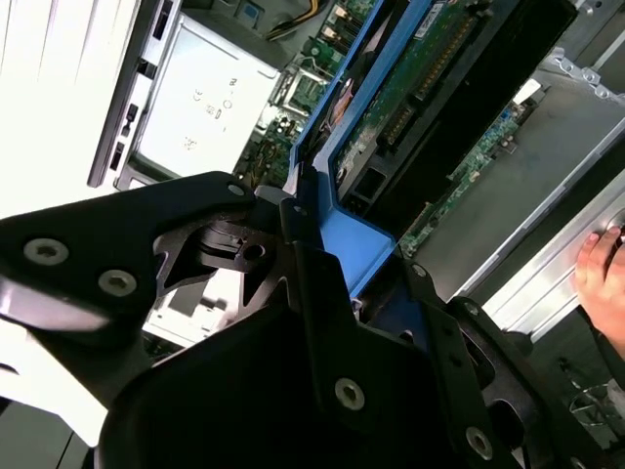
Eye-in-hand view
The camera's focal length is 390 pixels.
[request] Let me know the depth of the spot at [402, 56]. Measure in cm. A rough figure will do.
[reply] 14 centimeters
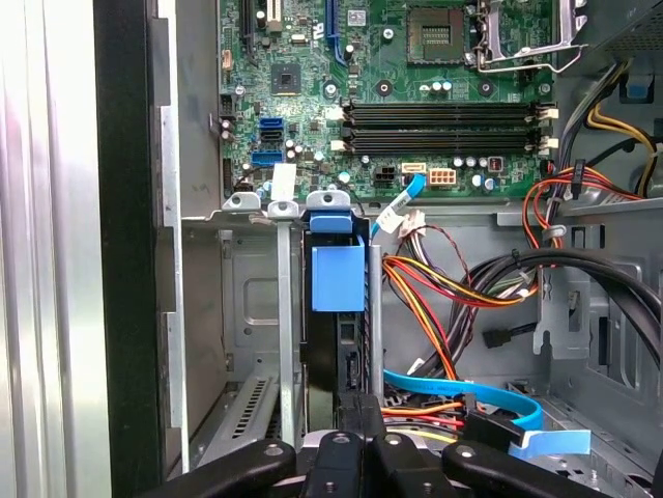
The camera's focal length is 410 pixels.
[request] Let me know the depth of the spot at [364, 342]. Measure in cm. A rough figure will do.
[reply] 17 centimeters
